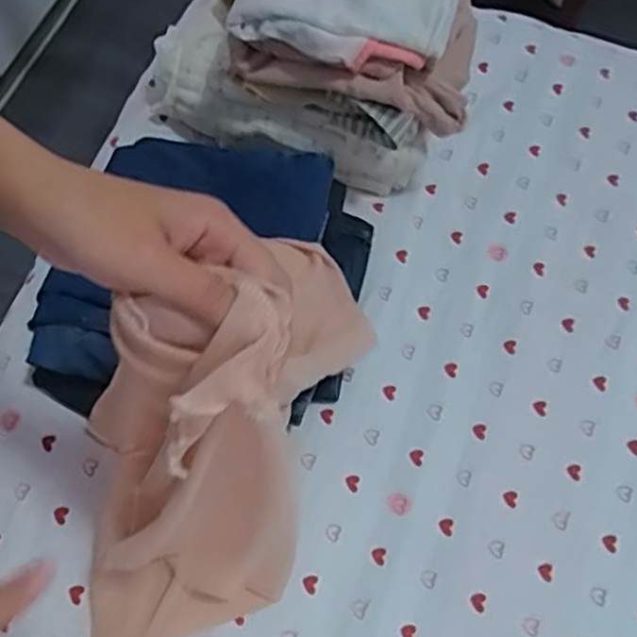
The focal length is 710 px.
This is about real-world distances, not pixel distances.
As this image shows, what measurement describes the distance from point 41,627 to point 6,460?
155mm

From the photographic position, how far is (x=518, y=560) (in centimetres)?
63.7

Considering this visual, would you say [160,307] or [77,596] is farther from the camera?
[77,596]

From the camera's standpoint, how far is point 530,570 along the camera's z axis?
633 millimetres

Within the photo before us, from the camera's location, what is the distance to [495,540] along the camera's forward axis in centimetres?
64.4

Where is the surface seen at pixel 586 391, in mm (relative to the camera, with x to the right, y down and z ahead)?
(263, 73, 721)

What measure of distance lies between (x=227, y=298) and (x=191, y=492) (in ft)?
0.480

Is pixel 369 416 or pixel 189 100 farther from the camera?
pixel 189 100

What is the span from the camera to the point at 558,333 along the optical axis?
747mm

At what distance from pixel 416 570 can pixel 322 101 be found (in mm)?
445

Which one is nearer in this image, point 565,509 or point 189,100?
point 565,509

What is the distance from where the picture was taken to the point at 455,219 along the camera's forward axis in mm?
804

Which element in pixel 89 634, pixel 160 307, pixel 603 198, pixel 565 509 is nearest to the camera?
pixel 160 307

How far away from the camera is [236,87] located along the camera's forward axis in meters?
0.734

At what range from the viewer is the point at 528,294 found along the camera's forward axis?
0.763 metres

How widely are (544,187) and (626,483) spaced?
33.6 cm

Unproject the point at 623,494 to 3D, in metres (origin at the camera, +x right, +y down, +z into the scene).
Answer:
(0.279, 0.163, 0.670)

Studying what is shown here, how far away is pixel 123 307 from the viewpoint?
0.296 meters

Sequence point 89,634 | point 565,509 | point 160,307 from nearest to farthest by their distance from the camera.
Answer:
1. point 160,307
2. point 89,634
3. point 565,509

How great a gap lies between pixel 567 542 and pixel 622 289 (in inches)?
11.05

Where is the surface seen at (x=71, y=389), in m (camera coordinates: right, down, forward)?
(-0.241, 0.069, 0.676)

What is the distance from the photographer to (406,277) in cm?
76.7

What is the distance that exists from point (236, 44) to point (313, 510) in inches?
17.12
